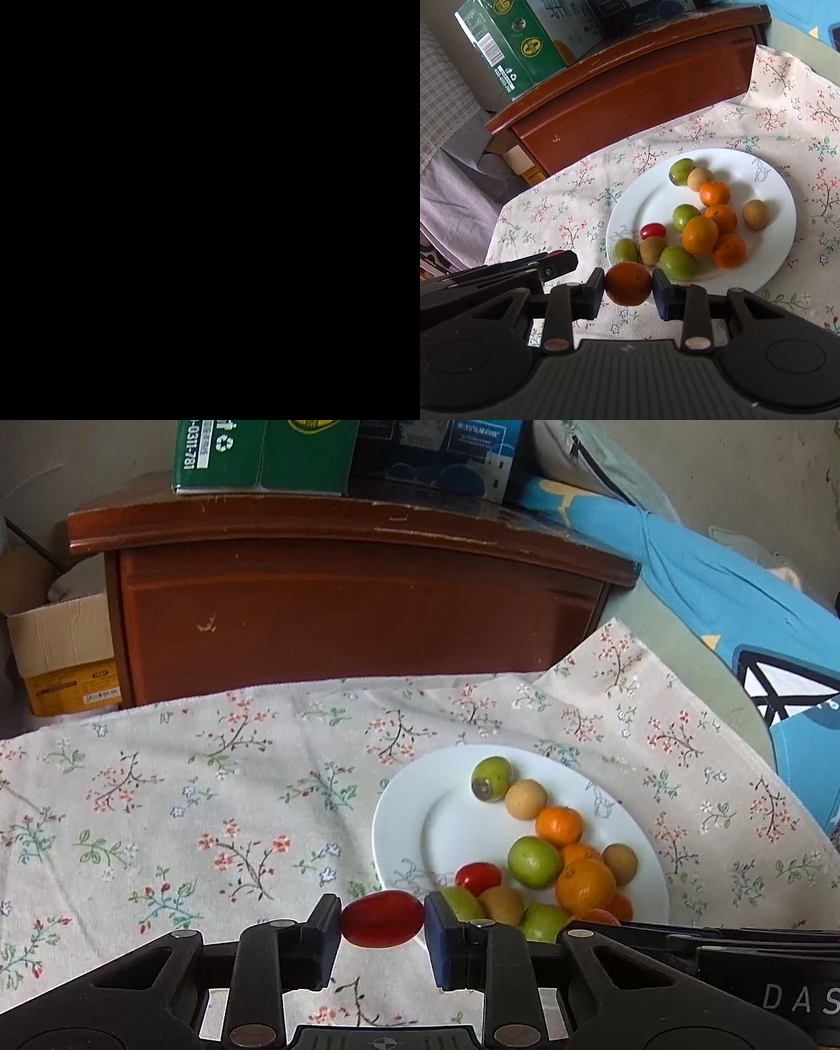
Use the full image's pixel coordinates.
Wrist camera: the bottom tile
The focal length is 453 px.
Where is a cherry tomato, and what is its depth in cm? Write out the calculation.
Location: (381, 919)
Opposite edges: (382, 890), (382, 948)
Apparent size = 948 - 890 = 58 px
Real size ~ 1.9 cm
Distance from the camera = focal length * real size / apparent size = 453 * 1.9 / 58 = 14.8 cm
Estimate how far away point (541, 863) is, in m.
0.248
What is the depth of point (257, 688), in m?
0.344
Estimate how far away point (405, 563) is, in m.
0.311
